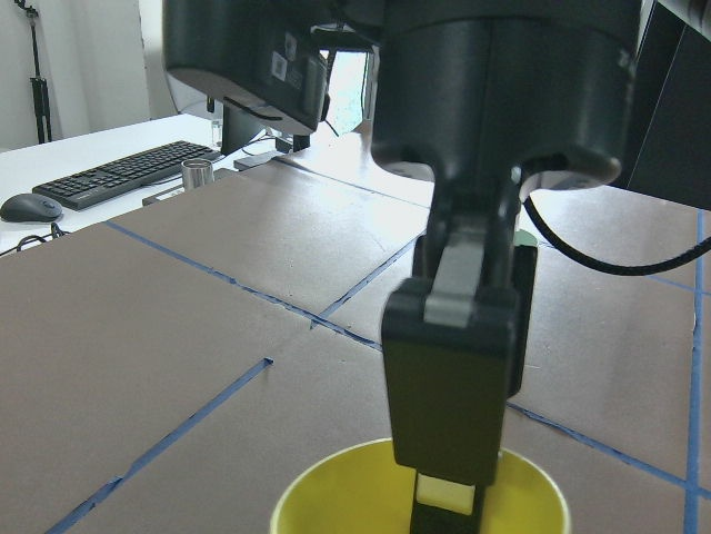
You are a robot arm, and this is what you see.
how far behind the spot at (522, 66), depth-wise, is the cup located at (323, 494) in centimetres? Roughly is fine. Return JSON. Answer: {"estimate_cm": 4}
The spot at (4, 516) farther than the spot at (391, 320) by in centimetres? Roughly is fine. Return JSON. Answer: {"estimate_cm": 23}
From where this photo was taken, how far away is the spot at (363, 167) in centimetres? Roughly is fine. Return JSON. Answer: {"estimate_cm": 110}
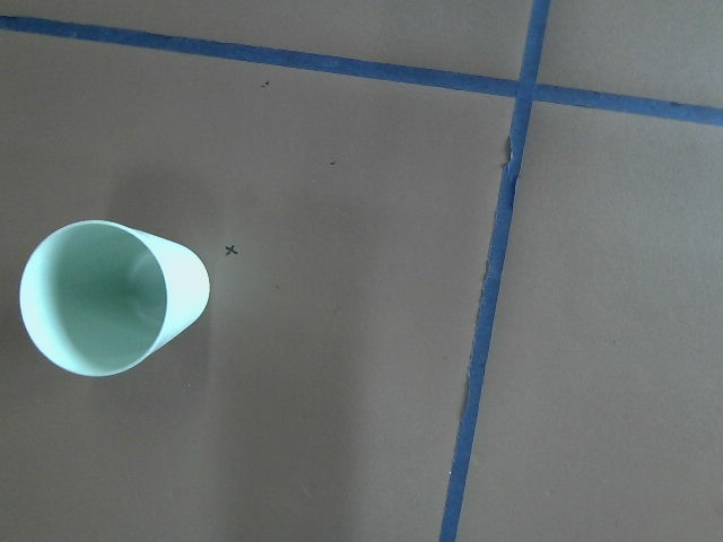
From where this photo was taken, how far away is the spot at (647, 330) in centimetres? Roughly is fine. Return JSON. Answer: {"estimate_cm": 31}
